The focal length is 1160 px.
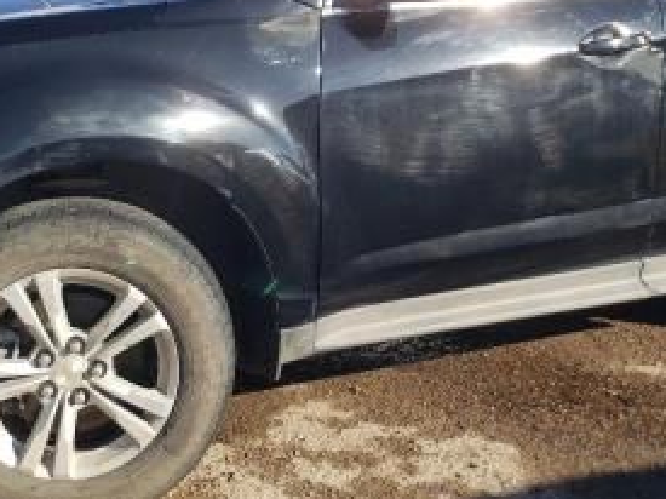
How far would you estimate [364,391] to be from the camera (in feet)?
12.8

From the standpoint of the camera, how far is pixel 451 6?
3.25 meters

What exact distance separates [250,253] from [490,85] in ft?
2.73

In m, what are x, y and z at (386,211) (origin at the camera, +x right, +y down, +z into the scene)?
(0.15, -0.11, 3.21)

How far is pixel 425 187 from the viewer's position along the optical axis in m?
3.24

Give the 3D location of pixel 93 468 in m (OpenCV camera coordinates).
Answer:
(-0.61, 0.55, 3.04)

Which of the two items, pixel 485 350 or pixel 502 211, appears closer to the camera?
pixel 502 211

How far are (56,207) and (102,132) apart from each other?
23 cm

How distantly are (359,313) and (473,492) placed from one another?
0.57 m

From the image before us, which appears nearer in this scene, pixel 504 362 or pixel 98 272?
pixel 98 272

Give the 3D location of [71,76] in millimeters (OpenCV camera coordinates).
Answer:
(-645, -427, 2837)

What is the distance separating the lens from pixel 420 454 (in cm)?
343

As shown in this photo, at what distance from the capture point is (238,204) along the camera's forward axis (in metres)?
3.01

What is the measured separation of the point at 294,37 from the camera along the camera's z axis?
10.1 feet

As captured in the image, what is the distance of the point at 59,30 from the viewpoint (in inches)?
114

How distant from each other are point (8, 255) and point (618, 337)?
2.41m

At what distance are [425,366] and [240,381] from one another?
2.11ft

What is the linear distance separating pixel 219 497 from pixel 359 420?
2.05 ft

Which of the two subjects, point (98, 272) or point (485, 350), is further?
point (485, 350)

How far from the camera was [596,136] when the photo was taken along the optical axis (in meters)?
3.46

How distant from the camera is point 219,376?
307cm
